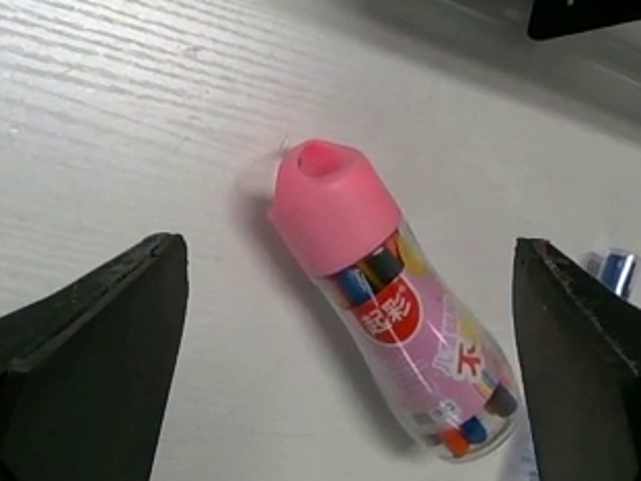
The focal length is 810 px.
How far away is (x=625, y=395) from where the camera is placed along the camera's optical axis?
0.079 metres

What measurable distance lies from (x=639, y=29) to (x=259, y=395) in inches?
9.04

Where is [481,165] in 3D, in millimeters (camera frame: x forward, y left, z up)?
(352, -72, 33)

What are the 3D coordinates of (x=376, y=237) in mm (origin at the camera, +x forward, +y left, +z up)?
(284, -20, 1)

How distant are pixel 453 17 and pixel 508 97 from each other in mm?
45

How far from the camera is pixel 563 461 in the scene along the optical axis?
0.108 metres

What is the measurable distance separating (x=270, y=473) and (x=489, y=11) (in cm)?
21.5

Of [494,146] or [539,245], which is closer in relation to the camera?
[539,245]

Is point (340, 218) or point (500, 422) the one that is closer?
point (340, 218)

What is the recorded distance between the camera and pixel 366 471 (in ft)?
1.108

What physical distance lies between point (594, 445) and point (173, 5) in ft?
0.786

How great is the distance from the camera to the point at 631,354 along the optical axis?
0.088m

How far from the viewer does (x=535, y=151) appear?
36.5cm

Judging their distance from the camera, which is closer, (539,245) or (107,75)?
(539,245)

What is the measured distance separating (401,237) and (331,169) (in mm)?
35

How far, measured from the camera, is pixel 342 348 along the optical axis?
0.329m

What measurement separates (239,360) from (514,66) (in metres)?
0.177

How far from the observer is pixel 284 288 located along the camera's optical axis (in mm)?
316

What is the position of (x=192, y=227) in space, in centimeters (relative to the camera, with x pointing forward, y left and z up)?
(29.8, 4.6, 0.5)

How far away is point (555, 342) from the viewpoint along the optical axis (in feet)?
0.366

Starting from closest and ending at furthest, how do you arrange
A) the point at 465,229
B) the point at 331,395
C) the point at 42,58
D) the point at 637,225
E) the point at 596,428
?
the point at 596,428, the point at 42,58, the point at 331,395, the point at 465,229, the point at 637,225

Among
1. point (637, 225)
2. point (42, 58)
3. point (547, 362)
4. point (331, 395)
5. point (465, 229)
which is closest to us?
point (547, 362)

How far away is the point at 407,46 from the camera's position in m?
0.332
